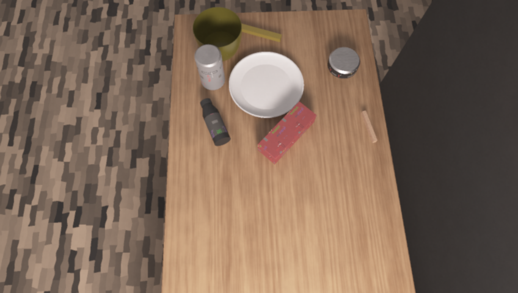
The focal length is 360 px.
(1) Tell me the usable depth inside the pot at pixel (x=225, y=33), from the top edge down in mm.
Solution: 83
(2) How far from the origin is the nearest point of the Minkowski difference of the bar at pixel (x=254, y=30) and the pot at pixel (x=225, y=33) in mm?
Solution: 18
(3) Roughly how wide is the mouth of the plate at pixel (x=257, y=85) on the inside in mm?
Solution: 197
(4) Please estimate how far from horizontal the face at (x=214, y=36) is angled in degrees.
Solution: 1
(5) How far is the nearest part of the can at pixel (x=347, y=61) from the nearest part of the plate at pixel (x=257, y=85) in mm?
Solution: 81
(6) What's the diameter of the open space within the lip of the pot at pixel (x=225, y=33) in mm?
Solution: 128
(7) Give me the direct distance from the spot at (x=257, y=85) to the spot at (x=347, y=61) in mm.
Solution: 254
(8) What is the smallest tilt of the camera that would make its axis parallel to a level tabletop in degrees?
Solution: 70
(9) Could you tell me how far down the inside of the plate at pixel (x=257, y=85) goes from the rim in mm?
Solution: 15
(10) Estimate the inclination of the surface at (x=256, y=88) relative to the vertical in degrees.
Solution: 90
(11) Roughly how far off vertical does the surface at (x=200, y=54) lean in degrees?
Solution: 89
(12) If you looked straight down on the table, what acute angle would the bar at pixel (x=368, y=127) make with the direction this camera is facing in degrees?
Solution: 15
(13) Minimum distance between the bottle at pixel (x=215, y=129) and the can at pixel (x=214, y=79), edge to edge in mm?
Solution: 37
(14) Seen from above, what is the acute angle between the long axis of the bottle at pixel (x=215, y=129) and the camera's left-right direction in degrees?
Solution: 66
